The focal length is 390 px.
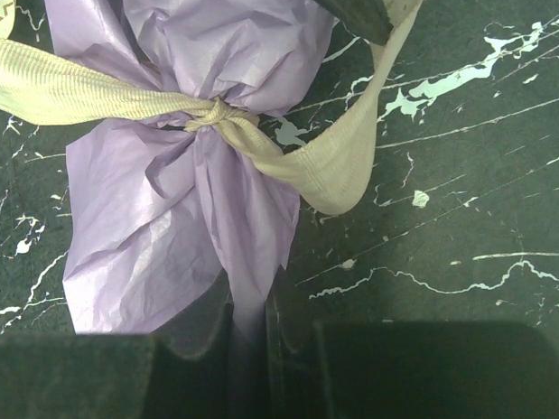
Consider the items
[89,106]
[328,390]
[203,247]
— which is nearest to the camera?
[328,390]

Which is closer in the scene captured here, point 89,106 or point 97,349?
point 97,349

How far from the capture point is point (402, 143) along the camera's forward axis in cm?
15.0

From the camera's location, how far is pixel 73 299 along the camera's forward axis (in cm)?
12.9

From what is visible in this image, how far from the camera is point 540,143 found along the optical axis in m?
0.144

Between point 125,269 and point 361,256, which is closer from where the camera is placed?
point 125,269

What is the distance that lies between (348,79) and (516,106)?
0.061m

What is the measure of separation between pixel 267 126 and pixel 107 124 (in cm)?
6.0

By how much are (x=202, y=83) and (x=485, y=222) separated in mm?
110

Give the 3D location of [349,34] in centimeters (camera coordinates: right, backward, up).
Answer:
(2.7, -15.4, 6.8)

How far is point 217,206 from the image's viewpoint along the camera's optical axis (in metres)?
0.114

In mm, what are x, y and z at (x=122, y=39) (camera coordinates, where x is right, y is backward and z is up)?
(-48, -116, 51)

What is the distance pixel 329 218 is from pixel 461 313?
0.059m

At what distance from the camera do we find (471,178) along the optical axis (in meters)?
0.147

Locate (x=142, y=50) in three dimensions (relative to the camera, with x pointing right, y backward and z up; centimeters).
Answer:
(-4.3, -12.2, 5.0)

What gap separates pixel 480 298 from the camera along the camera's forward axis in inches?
5.71

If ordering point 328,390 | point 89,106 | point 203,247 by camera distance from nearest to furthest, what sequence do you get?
point 328,390
point 89,106
point 203,247

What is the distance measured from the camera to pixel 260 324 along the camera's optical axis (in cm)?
9.4

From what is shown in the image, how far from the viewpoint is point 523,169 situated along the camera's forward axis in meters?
0.144

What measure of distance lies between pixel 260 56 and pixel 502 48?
0.306ft

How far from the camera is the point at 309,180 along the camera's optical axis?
9.8 centimetres

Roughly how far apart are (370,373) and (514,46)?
0.155m

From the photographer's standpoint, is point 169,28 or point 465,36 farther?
point 465,36
